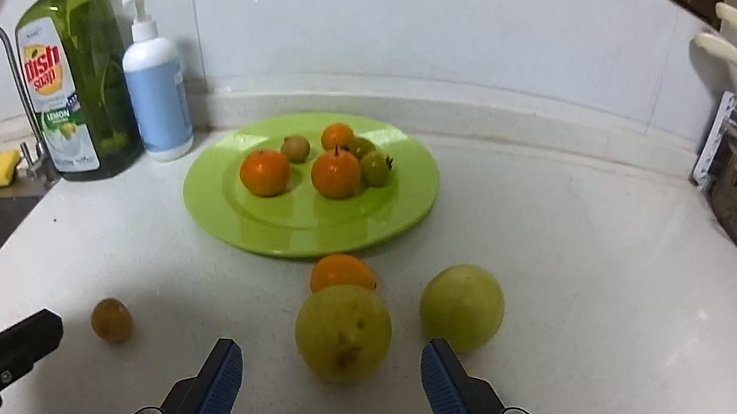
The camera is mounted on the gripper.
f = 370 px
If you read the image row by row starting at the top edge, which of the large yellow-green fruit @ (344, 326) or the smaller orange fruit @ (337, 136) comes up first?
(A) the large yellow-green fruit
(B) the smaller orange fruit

(B)

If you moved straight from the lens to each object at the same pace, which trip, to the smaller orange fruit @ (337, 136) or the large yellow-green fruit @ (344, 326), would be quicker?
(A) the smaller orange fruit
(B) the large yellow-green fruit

(B)

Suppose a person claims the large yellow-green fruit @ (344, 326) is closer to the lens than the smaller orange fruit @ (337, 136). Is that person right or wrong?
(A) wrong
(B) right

(B)

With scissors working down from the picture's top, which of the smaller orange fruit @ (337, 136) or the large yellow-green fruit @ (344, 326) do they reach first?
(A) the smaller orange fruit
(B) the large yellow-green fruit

(A)

